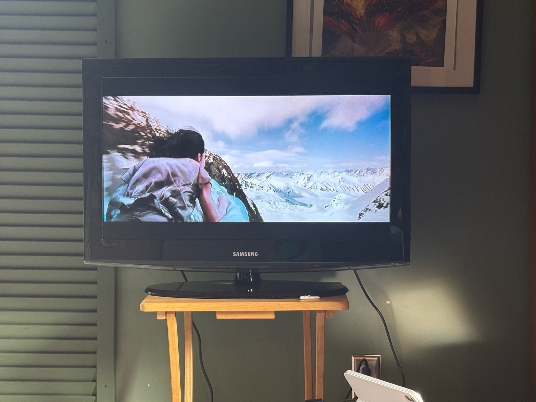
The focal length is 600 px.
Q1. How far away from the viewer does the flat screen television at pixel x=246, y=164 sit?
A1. The depth is 1.491 metres.

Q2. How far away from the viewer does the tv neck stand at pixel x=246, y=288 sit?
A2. The depth is 1.444 metres.

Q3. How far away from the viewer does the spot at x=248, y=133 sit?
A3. The depth is 1.489 metres.

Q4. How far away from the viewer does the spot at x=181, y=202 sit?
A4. The depth is 1.480 metres.

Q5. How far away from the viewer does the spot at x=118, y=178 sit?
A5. The depth is 1.481 metres.

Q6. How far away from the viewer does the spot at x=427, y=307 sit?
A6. The depth is 1.709 metres.

